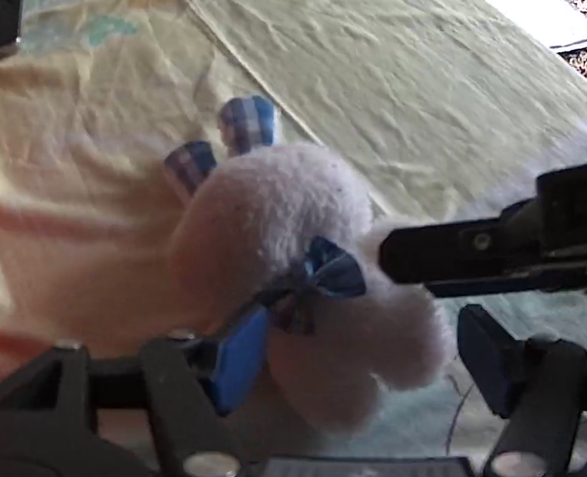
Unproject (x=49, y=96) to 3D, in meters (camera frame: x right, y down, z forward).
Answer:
(-0.159, -0.086, 0.303)

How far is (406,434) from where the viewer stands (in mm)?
213

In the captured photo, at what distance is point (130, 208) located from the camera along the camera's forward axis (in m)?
0.27

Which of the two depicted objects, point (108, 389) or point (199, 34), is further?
point (199, 34)

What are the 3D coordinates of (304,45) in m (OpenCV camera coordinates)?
(0.006, -0.132, 0.343)

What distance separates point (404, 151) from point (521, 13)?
17.05 inches

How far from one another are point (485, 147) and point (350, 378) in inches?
7.25

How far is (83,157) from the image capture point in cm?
28.1

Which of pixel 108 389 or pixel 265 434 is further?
pixel 265 434

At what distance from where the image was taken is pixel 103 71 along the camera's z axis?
0.32 meters

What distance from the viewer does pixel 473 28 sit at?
0.37m

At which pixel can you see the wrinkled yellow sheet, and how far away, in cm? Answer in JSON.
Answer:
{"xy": [352, 56], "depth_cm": 33.9}

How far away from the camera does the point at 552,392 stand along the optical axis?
0.253 feet

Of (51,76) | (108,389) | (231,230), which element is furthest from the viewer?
(51,76)

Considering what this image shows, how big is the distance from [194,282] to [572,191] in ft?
0.47

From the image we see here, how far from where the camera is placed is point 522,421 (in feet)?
0.23

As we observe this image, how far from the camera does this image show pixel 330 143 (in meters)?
0.30

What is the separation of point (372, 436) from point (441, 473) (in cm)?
16.3

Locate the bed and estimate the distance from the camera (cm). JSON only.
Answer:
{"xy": [387, 56], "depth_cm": 34.2}
